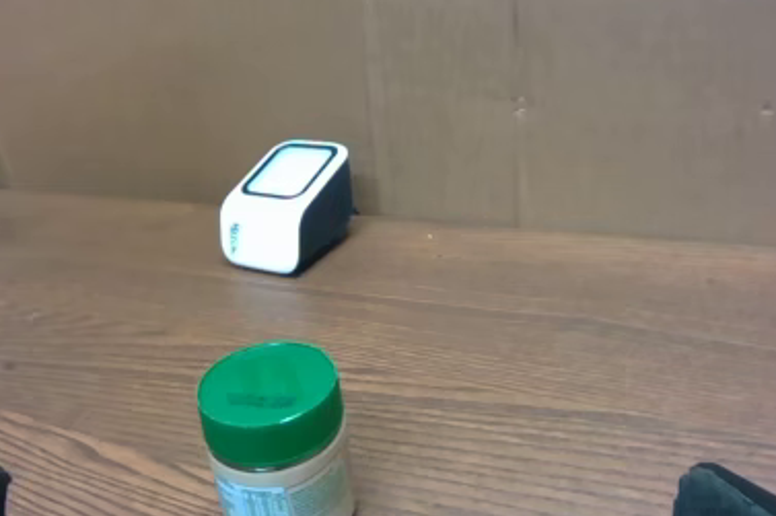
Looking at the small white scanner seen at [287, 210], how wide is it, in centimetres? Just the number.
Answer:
12.4
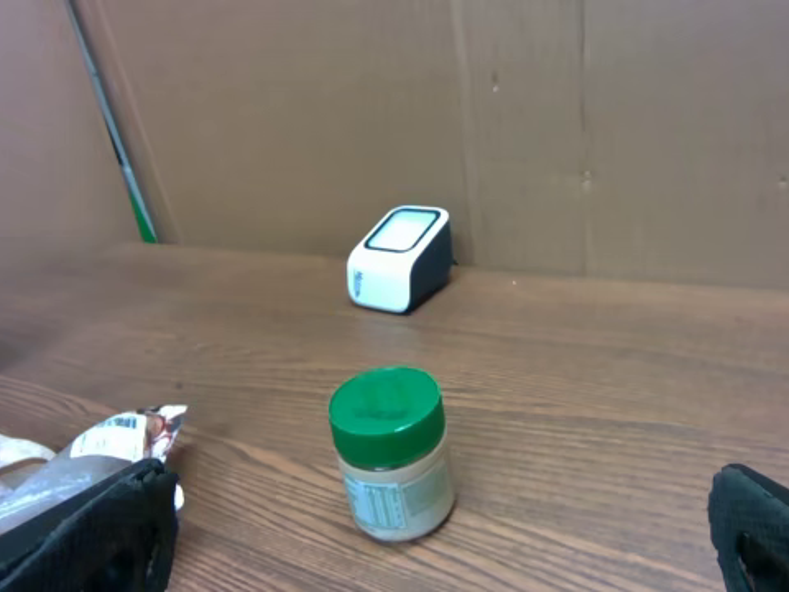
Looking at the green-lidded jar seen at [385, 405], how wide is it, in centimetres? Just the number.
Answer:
6.1
